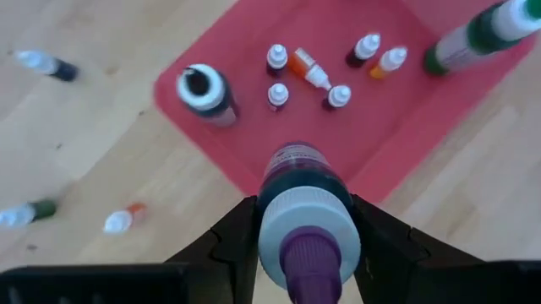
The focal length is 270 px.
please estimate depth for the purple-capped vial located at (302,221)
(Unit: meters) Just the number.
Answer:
0.078
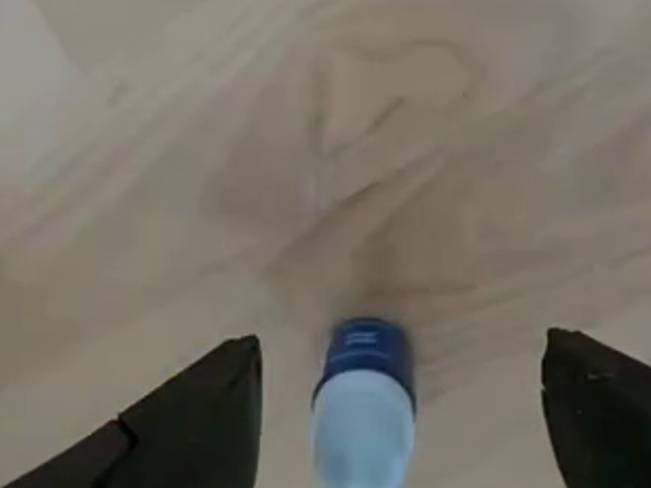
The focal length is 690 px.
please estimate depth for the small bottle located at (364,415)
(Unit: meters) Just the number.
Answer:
0.118
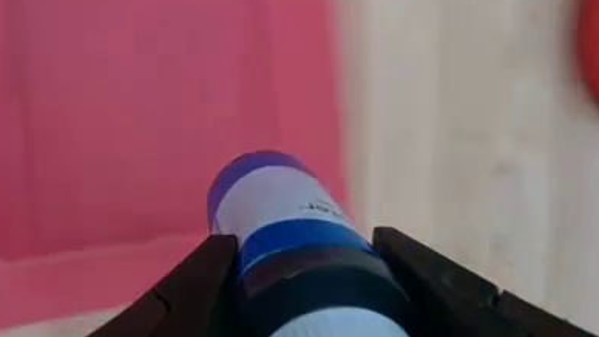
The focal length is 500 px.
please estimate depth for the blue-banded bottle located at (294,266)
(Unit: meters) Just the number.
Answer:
0.076
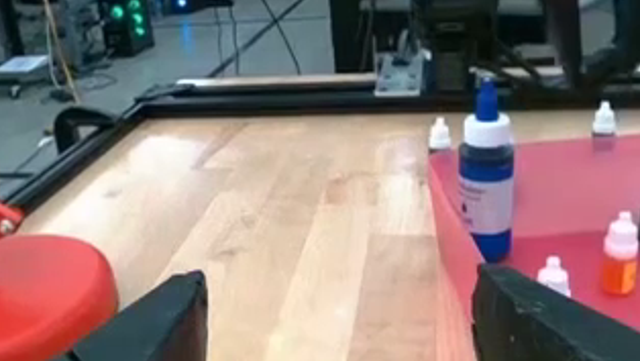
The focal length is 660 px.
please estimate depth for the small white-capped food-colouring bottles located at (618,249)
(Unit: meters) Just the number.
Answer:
0.391
